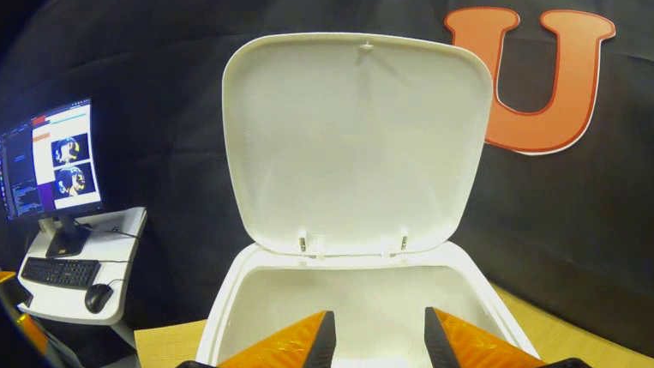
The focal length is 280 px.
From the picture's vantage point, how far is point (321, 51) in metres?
0.166

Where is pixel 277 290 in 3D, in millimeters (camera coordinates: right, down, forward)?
(-54, 118, 253)

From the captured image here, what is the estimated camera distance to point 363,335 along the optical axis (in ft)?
0.989

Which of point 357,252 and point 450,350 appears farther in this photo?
point 357,252

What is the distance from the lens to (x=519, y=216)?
36.0 cm

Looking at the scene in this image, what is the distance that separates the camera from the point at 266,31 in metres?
0.592

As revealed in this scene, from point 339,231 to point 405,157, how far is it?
9.2cm

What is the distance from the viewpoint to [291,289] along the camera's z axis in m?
0.255

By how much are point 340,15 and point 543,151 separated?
1.563 ft

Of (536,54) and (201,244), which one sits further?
(201,244)

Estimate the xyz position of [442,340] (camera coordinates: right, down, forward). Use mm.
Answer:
(49, 83, 100)

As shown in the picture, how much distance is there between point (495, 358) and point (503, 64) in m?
0.457

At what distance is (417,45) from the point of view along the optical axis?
6.21 inches

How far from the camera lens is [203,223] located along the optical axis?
3.117ft

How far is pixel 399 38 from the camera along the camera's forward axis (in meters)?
0.156

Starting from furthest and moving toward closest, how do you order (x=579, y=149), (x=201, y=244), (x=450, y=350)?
(x=201, y=244)
(x=579, y=149)
(x=450, y=350)

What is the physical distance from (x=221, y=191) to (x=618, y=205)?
107.6 centimetres

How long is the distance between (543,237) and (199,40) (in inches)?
42.81

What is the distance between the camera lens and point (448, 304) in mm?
225

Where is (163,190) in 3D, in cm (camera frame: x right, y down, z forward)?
(-59.3, 2.2, 85.9)

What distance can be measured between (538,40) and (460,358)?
0.469 m

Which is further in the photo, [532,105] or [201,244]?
[201,244]

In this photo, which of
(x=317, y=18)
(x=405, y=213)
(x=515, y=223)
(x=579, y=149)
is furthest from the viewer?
(x=317, y=18)
